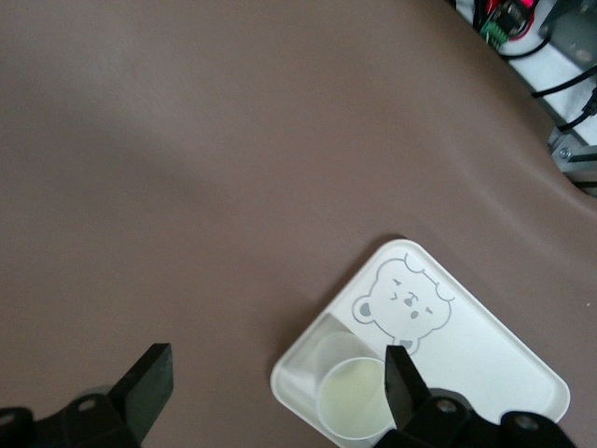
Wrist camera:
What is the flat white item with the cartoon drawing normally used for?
It is a tray, used for holding or carrying small items such as cups or food.
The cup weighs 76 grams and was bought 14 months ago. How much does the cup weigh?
76 grams
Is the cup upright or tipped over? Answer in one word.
Upright
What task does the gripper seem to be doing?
It seems to be picking up a cup from the tray or placing one on it.
The surface at (434,357) and the surface at (148,14): which one is nearer to the camera?
The surface at (148,14) is in front.
